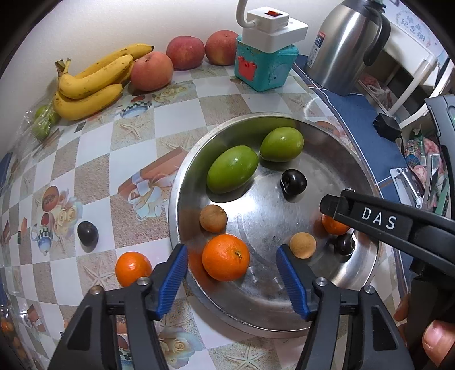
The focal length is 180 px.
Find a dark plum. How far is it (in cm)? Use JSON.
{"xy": [293, 182], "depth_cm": 16.7}
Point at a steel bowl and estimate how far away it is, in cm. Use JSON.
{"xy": [182, 199], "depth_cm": 14.4}
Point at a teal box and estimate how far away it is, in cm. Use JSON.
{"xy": [264, 68], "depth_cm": 19.3}
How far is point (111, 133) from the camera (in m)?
0.191
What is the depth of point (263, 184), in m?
0.187
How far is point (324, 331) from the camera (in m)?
0.041
